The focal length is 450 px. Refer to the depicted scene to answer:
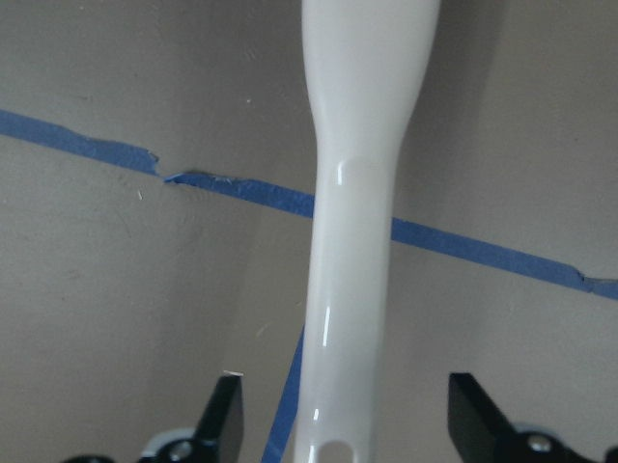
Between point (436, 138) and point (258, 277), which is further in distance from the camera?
point (258, 277)

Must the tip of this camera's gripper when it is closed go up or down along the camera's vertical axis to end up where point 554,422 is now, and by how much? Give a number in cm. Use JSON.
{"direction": "down", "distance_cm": 3.7}

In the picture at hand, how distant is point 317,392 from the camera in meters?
0.142

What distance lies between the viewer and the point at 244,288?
0.667ft

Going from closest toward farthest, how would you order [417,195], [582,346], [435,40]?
[435,40], [417,195], [582,346]

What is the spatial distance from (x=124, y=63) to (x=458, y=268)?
0.536 feet

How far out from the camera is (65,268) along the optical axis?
20.2cm

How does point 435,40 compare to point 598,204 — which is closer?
point 435,40

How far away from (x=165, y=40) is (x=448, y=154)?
121mm

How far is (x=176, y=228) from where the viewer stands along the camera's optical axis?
195 mm

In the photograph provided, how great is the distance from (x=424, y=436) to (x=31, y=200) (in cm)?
21.6

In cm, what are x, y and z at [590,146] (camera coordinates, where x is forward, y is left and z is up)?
(18.2, -11.2, 3.4)

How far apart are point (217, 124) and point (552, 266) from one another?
0.157 meters

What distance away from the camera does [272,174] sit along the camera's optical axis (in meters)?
0.187

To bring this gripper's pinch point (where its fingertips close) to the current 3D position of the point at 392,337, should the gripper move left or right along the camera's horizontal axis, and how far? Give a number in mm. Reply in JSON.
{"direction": "right", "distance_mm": 26}

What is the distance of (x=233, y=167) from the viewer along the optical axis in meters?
0.187

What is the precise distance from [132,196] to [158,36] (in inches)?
2.60

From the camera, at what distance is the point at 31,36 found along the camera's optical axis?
6.81 inches

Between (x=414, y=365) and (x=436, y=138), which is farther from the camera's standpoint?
(x=414, y=365)

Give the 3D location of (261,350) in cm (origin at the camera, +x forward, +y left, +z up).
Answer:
(21.2, 2.6, -5.8)

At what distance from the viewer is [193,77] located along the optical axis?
0.580 ft

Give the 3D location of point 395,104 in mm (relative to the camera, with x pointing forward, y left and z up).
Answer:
(136, -24, 38)

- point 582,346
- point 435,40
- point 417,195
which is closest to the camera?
point 435,40

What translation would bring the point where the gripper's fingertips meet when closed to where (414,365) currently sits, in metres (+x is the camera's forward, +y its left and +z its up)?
(0.053, -0.037, -0.005)

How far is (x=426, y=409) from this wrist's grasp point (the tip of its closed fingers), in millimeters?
81

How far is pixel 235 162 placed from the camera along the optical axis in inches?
7.33

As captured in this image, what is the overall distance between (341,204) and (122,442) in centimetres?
18.4
